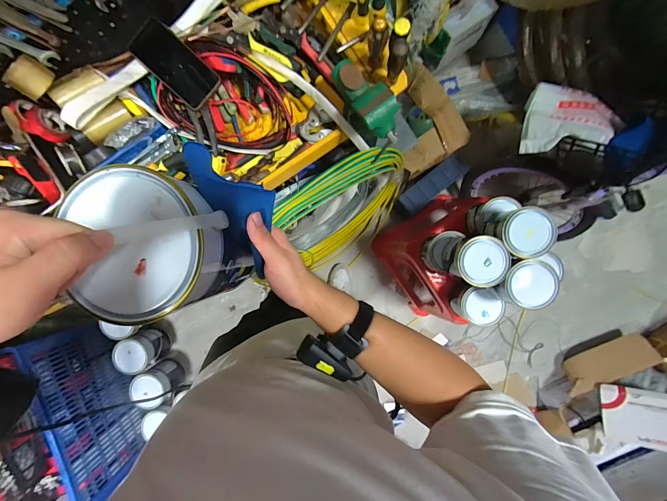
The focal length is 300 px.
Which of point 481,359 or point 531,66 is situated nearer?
point 531,66

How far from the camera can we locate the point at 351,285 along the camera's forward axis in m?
1.286

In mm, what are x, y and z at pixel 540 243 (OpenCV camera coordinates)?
(417, -14, 603)

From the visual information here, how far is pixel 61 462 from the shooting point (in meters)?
0.995

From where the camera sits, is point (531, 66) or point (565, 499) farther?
point (531, 66)

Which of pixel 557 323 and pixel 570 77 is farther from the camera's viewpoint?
pixel 557 323

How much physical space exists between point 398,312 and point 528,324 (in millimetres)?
512

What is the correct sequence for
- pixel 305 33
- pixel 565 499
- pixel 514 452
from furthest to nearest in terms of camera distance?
pixel 305 33, pixel 514 452, pixel 565 499

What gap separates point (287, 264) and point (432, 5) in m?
0.851

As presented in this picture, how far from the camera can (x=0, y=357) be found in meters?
0.920

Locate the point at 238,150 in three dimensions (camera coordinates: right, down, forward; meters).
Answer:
(-0.191, -0.201, 0.599)

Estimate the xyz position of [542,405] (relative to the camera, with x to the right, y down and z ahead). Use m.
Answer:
(0.818, 0.606, 1.171)

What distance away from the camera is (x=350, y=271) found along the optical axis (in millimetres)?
1288

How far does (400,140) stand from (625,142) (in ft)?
1.934

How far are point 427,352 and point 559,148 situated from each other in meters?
0.701

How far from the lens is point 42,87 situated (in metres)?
0.471

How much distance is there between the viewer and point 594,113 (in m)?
0.696

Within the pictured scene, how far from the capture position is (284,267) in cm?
31.3

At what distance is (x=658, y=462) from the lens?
927mm

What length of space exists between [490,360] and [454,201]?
26.80 inches

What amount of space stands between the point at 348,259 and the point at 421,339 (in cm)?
93.9

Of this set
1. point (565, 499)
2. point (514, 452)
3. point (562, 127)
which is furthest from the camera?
point (562, 127)

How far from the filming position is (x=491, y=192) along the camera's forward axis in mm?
1059
